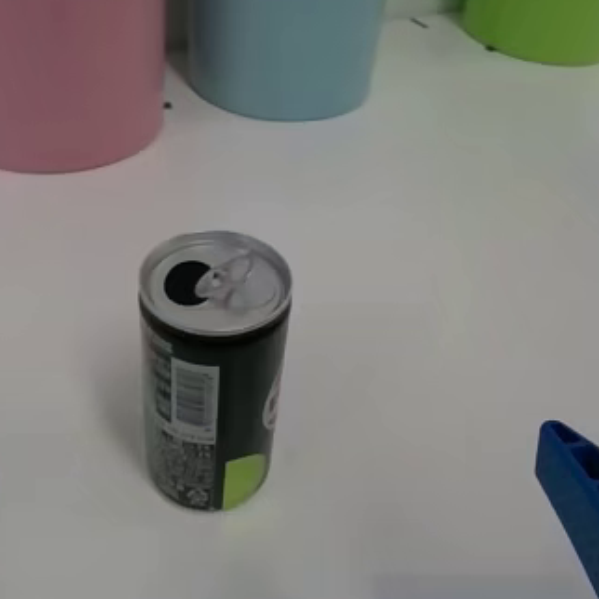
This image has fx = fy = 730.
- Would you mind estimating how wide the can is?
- From the image, the width of the can is estimated at 4.8 cm.
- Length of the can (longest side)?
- Physically, the can is about 11.2 cm in length.
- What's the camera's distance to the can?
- Along the camera's viewing axis, the can is 23.3 cm out.
